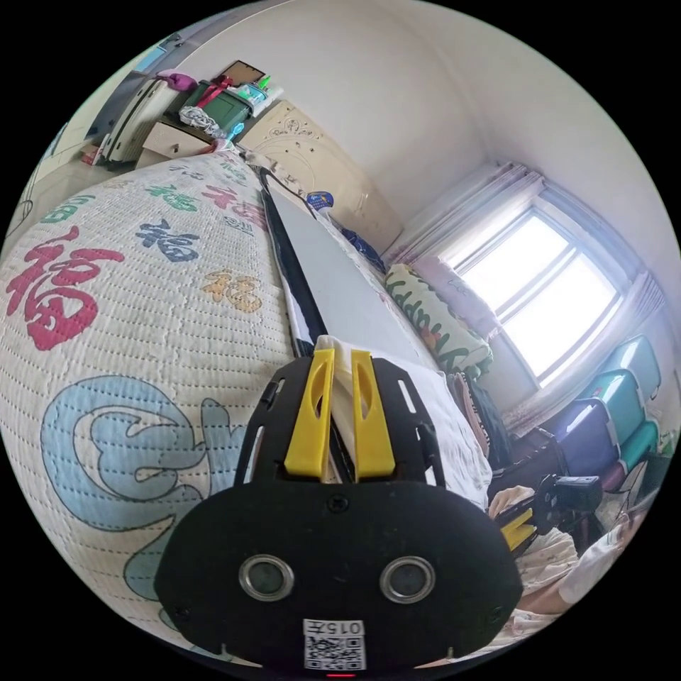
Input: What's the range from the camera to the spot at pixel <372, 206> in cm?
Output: roughly 226 centimetres
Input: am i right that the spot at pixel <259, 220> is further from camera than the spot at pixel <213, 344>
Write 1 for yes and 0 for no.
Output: 1
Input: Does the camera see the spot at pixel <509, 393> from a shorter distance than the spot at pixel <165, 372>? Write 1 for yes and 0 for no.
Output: 0
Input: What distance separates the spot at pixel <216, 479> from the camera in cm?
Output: roughly 11 centimetres
